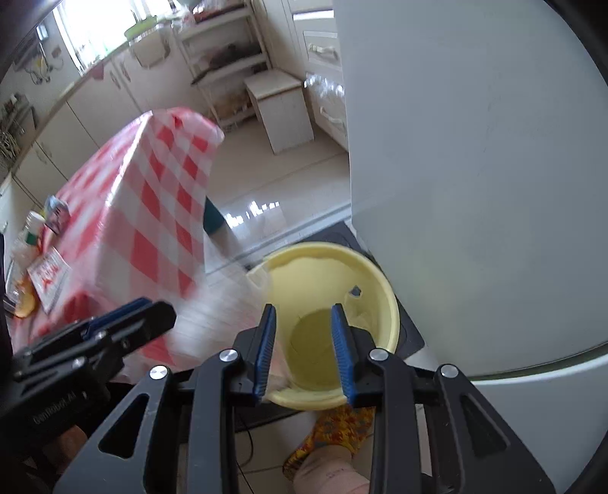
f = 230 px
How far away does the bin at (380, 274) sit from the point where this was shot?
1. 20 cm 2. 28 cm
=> 2. 28 cm
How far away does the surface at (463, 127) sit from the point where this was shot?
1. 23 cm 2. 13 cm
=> 2. 13 cm
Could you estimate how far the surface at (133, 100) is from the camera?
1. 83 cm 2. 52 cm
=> 1. 83 cm
